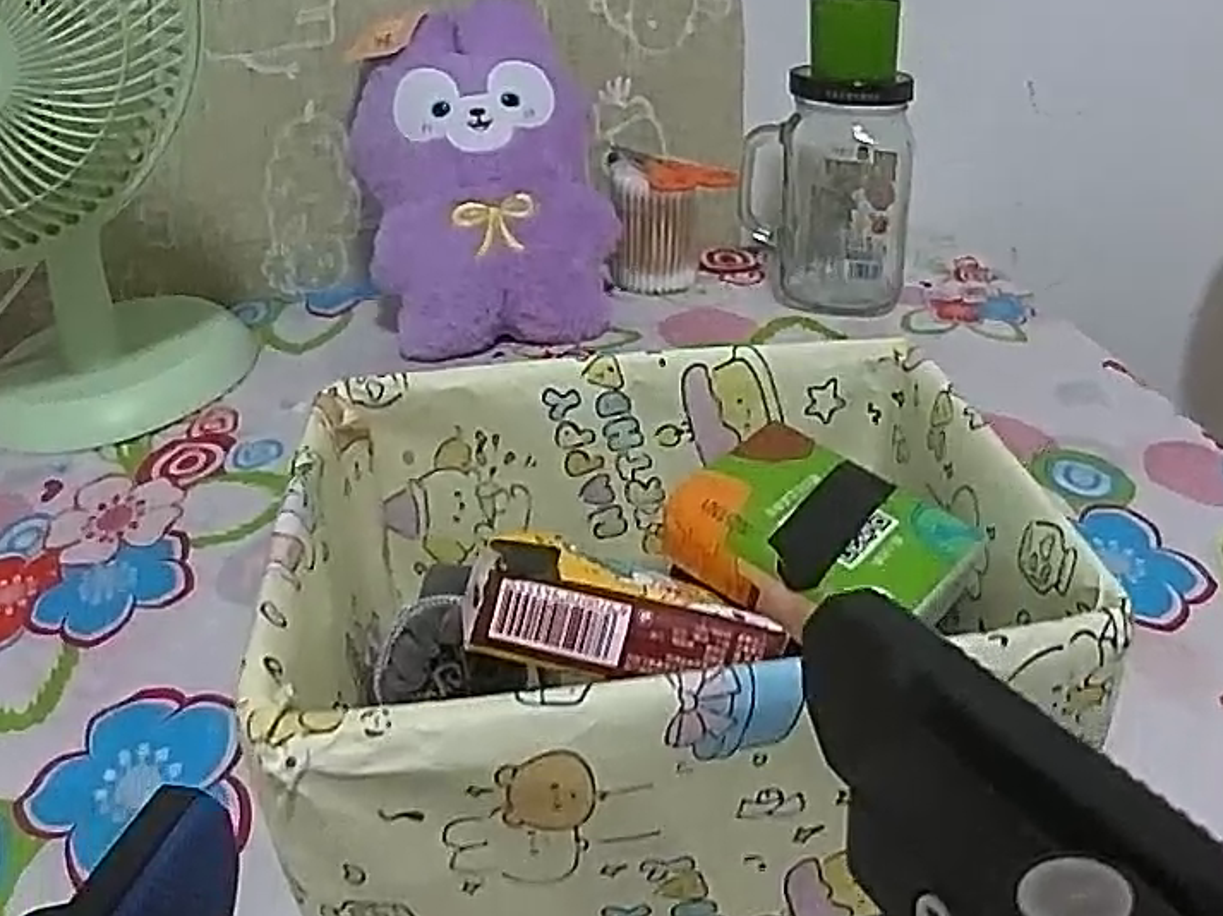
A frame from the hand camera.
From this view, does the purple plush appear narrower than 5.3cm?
No.
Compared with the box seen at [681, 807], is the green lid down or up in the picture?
Up.
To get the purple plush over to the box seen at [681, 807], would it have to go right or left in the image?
Right.
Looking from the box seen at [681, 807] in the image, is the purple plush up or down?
Up.
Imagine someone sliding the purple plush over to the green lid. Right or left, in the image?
Right.
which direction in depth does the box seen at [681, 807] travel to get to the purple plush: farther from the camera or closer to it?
Farther.
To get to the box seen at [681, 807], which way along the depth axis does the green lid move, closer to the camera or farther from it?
Closer.
